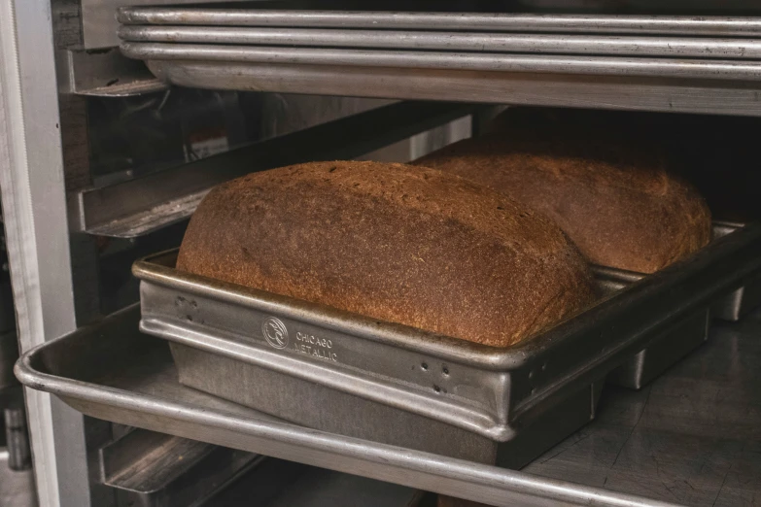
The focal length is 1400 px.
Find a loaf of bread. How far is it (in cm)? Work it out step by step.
Location: (390, 250)
Endpoints: (194, 215), (591, 285)
Size in pixels = sqrt((591 - 194)^2 + (285 - 215)^2) = 403 px
Physical size: about 25.1 cm
Distance from the camera = focal length * physical size / size in pixels = 1400 * 25.1 / 403 = 87.2 cm
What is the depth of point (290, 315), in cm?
85.2
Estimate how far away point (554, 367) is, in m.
0.810
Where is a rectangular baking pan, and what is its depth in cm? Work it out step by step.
Location: (359, 371)
Endpoints: (145, 313), (580, 425)
Size in pixels = sqrt((580 - 145)^2 + (425 - 313)^2) = 449 px
Physical size: about 27.5 cm
Distance from the camera = focal length * physical size / size in pixels = 1400 * 27.5 / 449 = 85.7 cm
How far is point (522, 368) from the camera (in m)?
0.777
